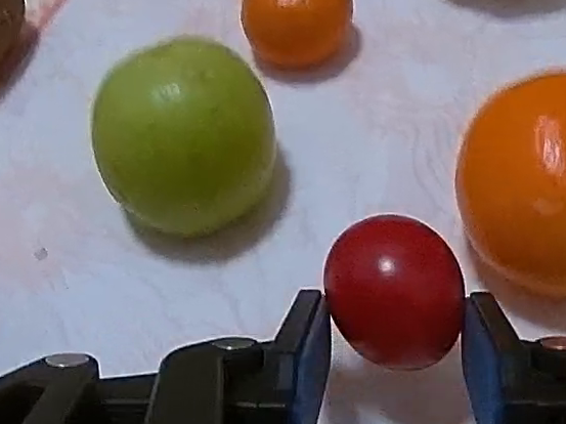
the red tomato at pixel [393, 286] grasp width - 2.6 cm.
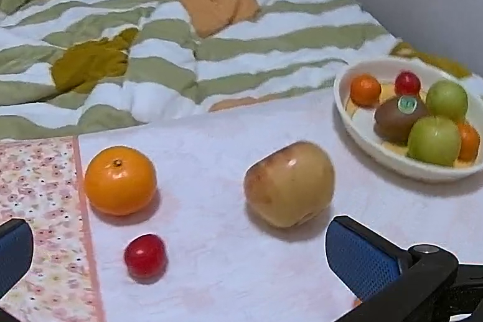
the orange at pixel [118, 182] grasp width - 5.7 cm.
